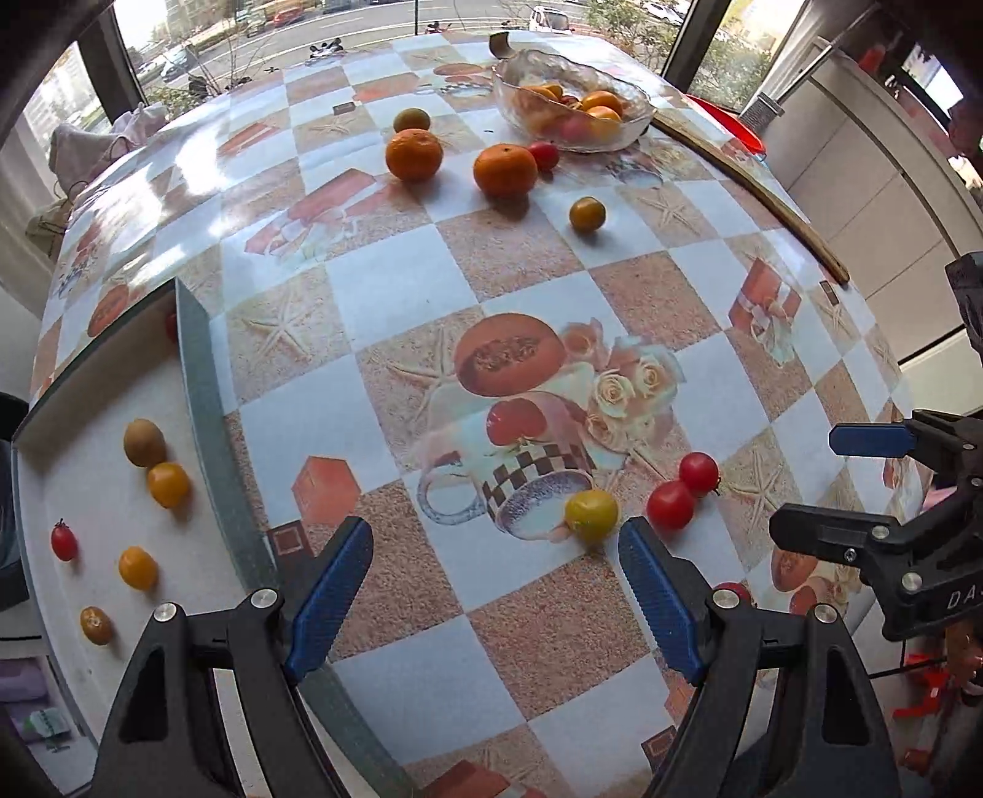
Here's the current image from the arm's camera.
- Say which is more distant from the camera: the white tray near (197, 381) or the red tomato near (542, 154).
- The red tomato.
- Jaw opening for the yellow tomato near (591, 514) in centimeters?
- ~2.2 centimeters.
